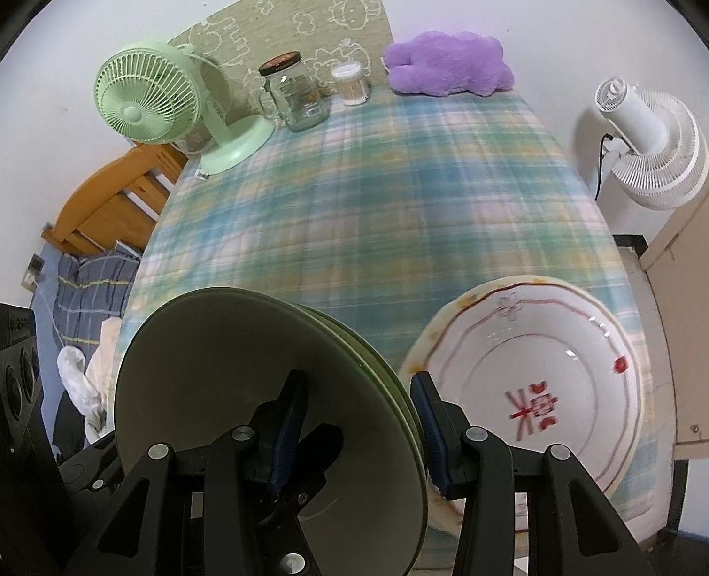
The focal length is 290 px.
- Find which of the table at pixel x=384, y=195 and the surface at x=241, y=334 lies farther from the camera.
[a] the surface at x=241, y=334
[b] the table at pixel x=384, y=195
- b
- Depth-wise, which is further back, the surface at x=520, y=484 or the surface at x=314, y=381?
[a] the surface at x=314, y=381
[b] the surface at x=520, y=484
- a
- How far does the camera sit from the patterned bowl at pixel x=539, y=387?
[a] 2.5 cm
[b] 9.3 cm
[c] 4.8 cm
[d] 17.8 cm
- d
- Please estimate how far the patterned bowl at pixel x=539, y=387 lies from the green plates at pixel x=219, y=351.
[a] 38.7 cm
[b] 21.4 cm
[c] 70.1 cm
[d] 11.8 cm
- b
- depth from camera for the green plates at pixel x=219, y=351
[a] 3.0 cm
[b] 11.5 cm
[c] 22.6 cm
[d] 5.8 cm
- b
